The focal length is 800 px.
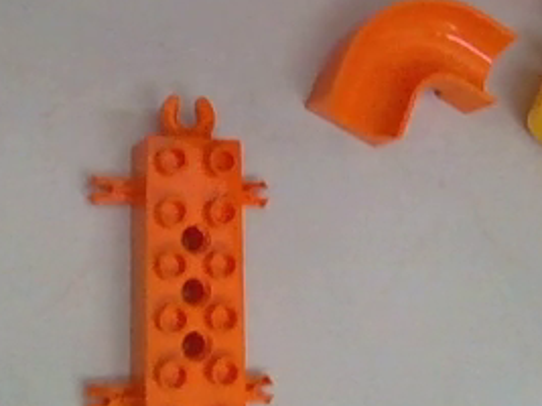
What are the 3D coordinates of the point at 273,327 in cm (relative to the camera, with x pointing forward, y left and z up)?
(27.5, 0.0, -4.1)

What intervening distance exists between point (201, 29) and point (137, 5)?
24 mm

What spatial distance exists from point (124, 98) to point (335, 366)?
0.12 m

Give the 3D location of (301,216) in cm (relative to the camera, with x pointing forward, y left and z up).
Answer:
(28.4, -1.0, -0.4)

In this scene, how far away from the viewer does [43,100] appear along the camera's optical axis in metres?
0.25

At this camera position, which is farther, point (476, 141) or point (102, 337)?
point (476, 141)

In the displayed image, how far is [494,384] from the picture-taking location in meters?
0.31

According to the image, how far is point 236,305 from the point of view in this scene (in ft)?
0.82

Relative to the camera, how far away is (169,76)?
269 mm

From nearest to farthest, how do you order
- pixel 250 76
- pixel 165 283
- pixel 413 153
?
1. pixel 165 283
2. pixel 250 76
3. pixel 413 153

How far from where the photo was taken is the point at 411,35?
0.964ft

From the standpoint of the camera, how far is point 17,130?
0.811 feet

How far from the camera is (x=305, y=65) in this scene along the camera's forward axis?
0.29 meters

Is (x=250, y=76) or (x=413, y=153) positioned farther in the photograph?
(x=413, y=153)

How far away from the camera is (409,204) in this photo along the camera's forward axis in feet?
0.99

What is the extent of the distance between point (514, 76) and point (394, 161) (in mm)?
71

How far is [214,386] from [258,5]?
134mm

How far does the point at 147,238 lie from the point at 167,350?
3.4 cm

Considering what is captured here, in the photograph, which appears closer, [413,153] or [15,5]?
[15,5]

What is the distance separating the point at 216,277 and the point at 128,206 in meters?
0.04

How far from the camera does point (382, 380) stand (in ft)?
0.95

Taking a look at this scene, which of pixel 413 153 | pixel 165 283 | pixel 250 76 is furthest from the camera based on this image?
pixel 413 153

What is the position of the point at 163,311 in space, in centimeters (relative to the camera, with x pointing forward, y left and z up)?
(23.9, 3.2, -3.2)
